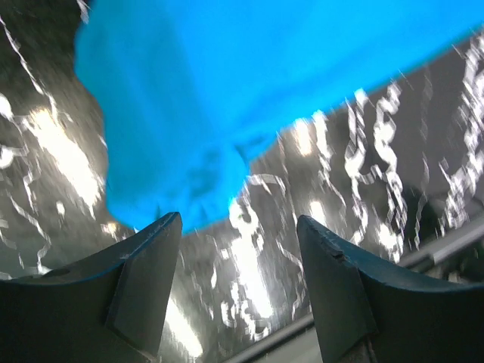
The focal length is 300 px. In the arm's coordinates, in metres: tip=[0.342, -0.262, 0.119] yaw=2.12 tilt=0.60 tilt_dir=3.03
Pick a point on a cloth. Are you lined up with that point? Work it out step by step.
Cloth: at (195, 81)
Where the gripper would land if lowered straight down: (190, 161)
Gap right in the image ≈ 0.007 m
Gap up in the image ≈ 0.060 m
Image right, in the arm's axes = (cos(yaw), sin(yaw)) = (cos(2.12), sin(2.12)) = (-0.522, 0.853)
Image up, in the arm's axes = (-sin(yaw), cos(yaw)) = (-0.853, -0.522)
Move = gap right × image right + gap up × image up = 0.007 × (-0.522, 0.853) + 0.060 × (-0.853, -0.522) = (-0.055, -0.025) m
New position = tip + move = (0.342, -0.262) + (-0.055, -0.025) = (0.287, -0.287) m
Length of the move = √((-0.055)² + (-0.025)²) = 0.060 m
Lined up (within 0.02 m)? 0.060 ≥ 0.02, so no
